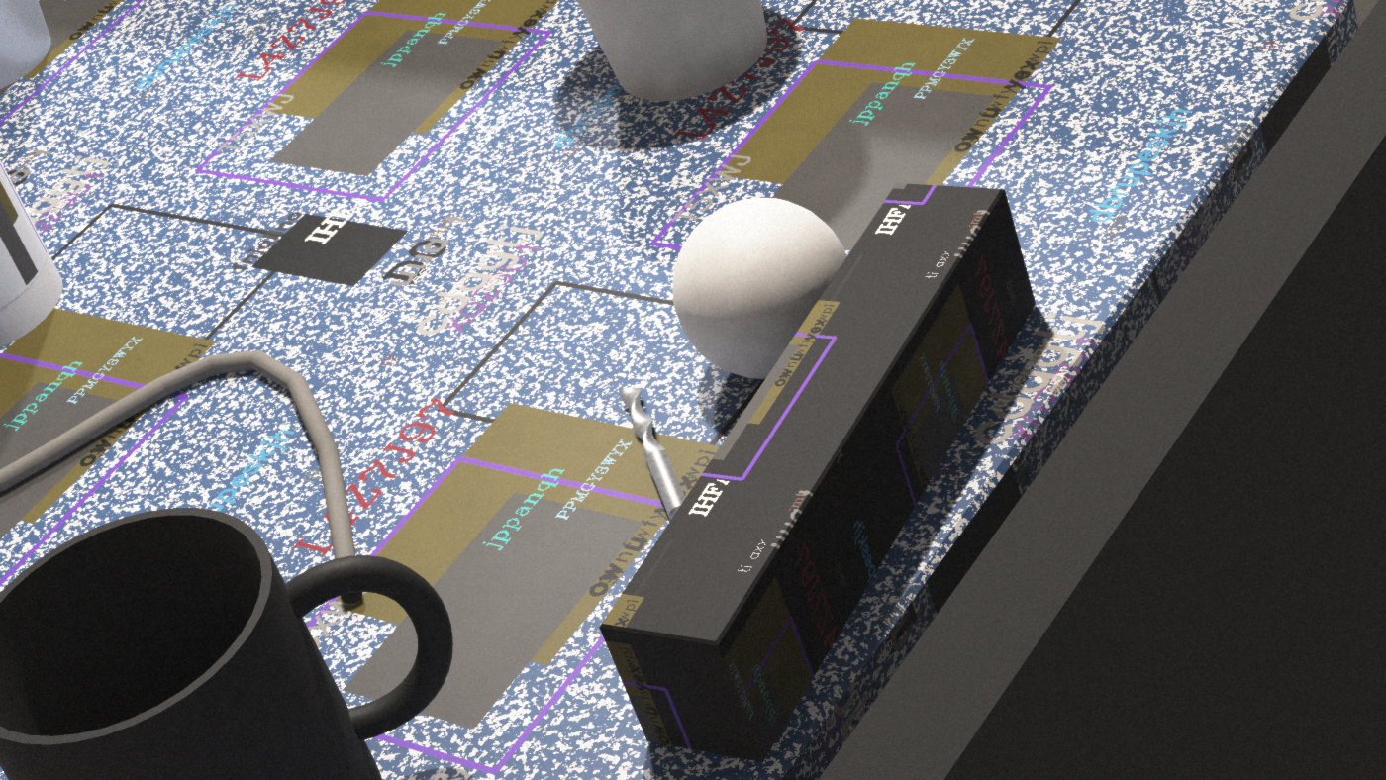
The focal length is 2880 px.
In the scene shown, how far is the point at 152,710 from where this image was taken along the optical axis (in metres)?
0.737

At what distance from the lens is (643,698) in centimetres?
78.9

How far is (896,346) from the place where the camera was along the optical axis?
0.833m

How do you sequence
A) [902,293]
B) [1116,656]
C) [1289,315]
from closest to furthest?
[1116,656], [1289,315], [902,293]

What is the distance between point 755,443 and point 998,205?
120mm

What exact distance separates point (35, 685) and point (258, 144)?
1.213ft

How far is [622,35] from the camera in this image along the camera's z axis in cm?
104.8

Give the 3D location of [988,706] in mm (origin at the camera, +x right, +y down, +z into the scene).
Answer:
(48, 51, 464)

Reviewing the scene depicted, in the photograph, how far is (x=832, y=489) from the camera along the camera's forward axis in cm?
80.2

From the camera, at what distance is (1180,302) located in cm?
53.1

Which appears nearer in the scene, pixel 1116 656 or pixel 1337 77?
pixel 1116 656

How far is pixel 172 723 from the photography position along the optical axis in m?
0.739

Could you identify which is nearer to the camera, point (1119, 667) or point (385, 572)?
point (1119, 667)

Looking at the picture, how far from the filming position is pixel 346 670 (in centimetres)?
86.5

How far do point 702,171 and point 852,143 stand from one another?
55mm

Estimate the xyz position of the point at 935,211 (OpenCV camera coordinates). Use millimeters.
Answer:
(74, -55, 880)

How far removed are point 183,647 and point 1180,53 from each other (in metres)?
0.401
